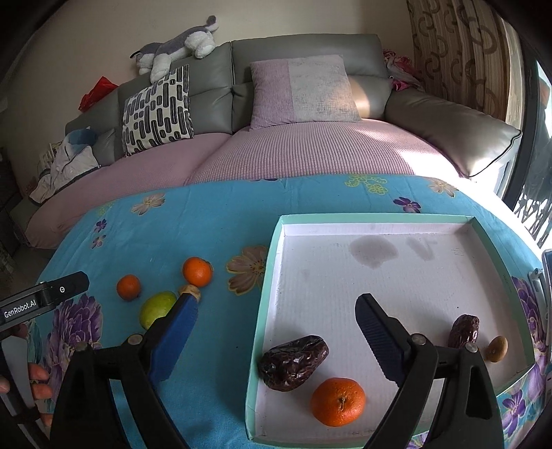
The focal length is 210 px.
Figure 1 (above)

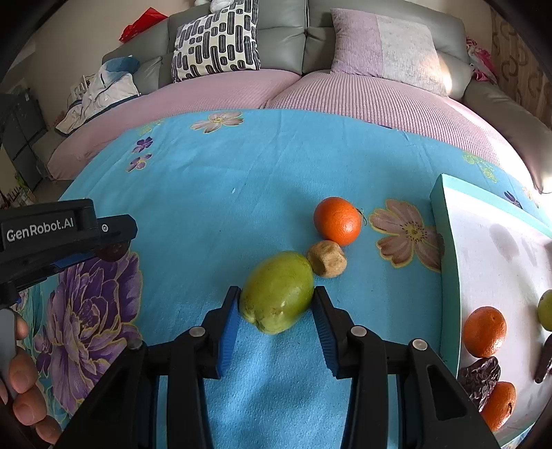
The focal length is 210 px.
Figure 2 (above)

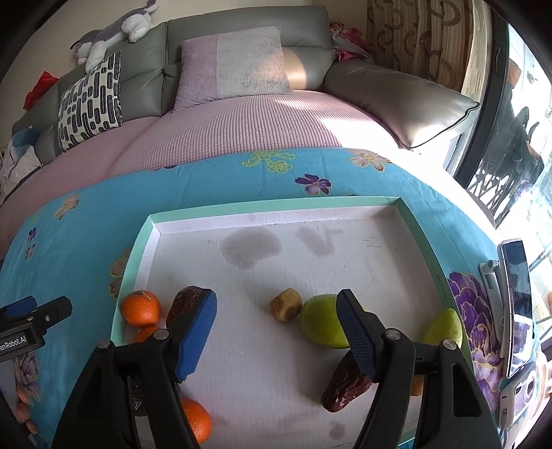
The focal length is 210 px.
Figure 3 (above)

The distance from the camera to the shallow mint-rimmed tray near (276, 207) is 21.4 centimeters.
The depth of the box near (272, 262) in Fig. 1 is 20.5 centimeters.
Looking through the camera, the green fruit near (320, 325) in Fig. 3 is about 13.5 centimeters away.
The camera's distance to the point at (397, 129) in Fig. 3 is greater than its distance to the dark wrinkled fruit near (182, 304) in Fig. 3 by 26.2 centimeters.
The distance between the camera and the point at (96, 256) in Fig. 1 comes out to 28.7 centimeters.
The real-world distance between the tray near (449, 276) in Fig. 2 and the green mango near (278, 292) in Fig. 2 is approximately 11.8 centimeters.
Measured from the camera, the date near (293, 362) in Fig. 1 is 12.9 centimeters away.
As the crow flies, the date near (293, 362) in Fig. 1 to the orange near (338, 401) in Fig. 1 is 4.4 centimeters.
